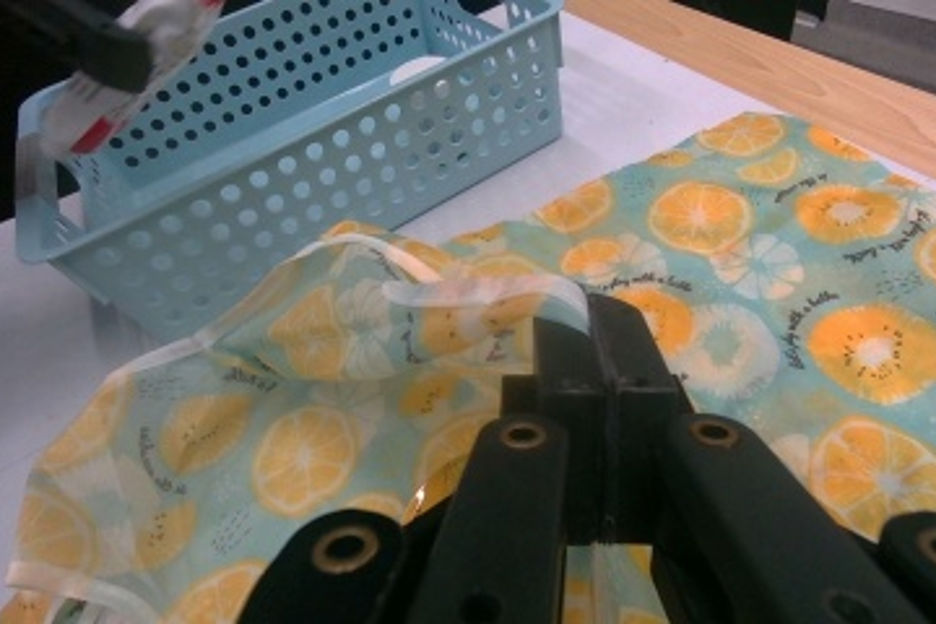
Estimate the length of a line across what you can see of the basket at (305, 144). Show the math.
Real size ≈ 28.1 cm
Opposite edges: (18, 250), (560, 31)
Size in the image = √((560 - 18)² + (250 - 31)²) = 585 px
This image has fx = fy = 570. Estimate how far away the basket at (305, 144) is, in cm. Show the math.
Depth = focal length × real size / size in the image = 570 × 28.1 / 585 = 27.4 cm
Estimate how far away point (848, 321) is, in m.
0.24
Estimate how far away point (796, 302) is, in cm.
25.3
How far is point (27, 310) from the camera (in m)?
0.35
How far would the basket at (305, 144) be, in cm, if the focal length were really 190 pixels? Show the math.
Depth = focal length × real size / size in the image = 190 × 28.1 / 585 = 9.1 cm
